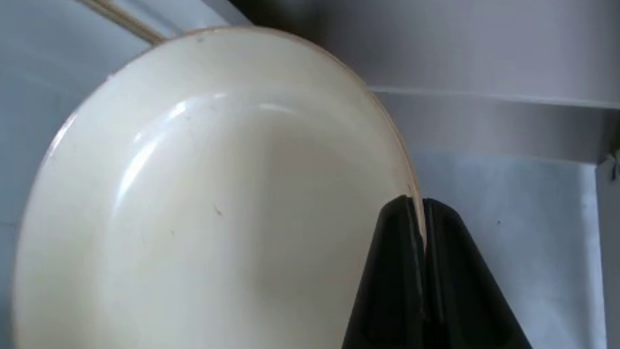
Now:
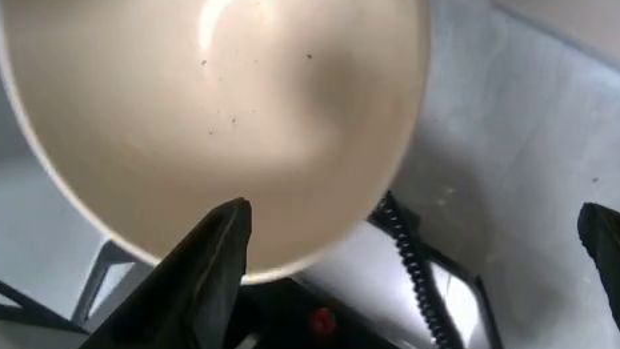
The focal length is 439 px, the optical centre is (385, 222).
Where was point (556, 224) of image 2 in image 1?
[487, 261]
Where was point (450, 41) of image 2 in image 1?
hidden
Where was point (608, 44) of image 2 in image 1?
[454, 146]
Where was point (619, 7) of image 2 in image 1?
[450, 124]
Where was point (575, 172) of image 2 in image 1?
[483, 223]
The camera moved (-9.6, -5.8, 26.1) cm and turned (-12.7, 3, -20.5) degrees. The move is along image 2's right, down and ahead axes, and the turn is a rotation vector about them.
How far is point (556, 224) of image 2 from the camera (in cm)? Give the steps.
Same point in image 1: (487, 261)
Lens distortion: small
Without the rotation = (487, 261) rotated by (12.7, -3, 20.5) degrees = (460, 194)
Shift in x = 460 − 556 = -96 px
Pixels from centre = 460 − 385 = 75 px
Depth = (focal length × move right − pixels from centre × move ahead) / shift = (439 × (-9.6) − 75 × 26.1) / (-96) = (-4214.4 − 1957.5) / (-96) = -6171.9 / (-96) = 64.3 cm
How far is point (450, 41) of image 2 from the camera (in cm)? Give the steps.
Same point in image 1: hidden, so can't triangulate
Depth ≈ 64.8 cm
